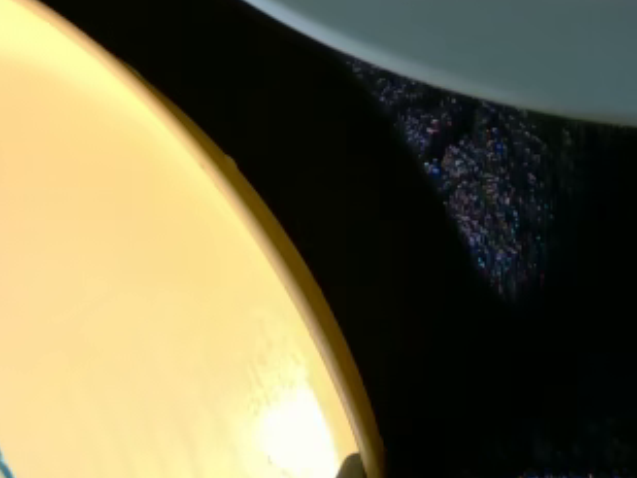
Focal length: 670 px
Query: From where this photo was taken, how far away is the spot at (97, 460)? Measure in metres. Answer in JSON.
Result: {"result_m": 0.114}
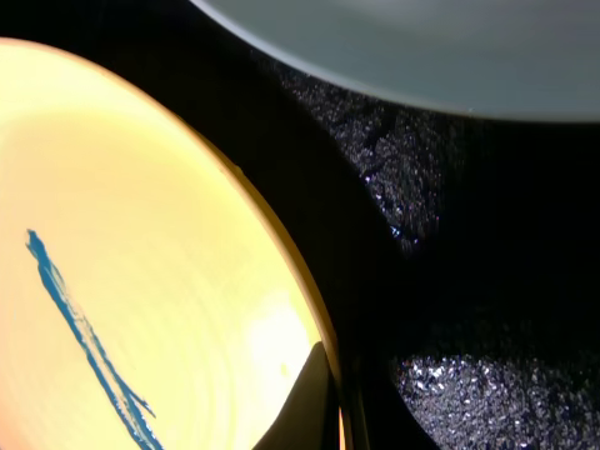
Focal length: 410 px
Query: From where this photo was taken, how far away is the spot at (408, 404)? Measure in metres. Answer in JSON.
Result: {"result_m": 0.097}
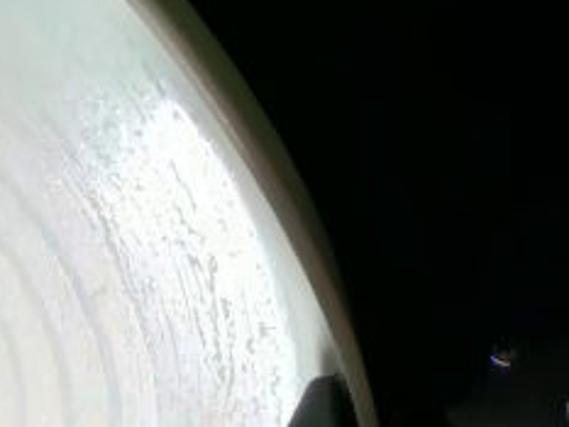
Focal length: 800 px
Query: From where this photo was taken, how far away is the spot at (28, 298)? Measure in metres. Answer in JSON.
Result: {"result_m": 0.124}
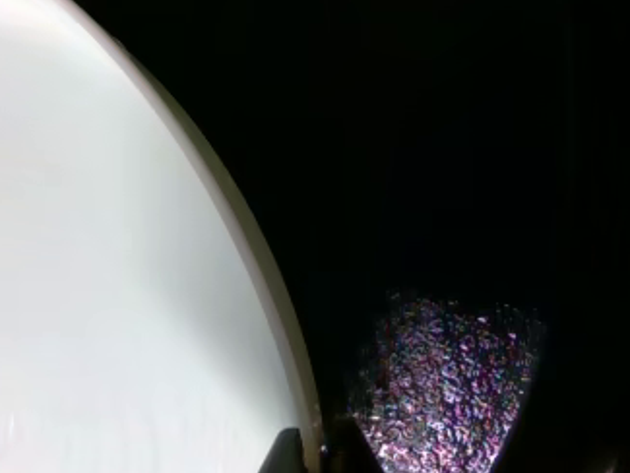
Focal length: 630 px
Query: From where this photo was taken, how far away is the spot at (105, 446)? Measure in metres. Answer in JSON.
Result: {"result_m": 0.125}
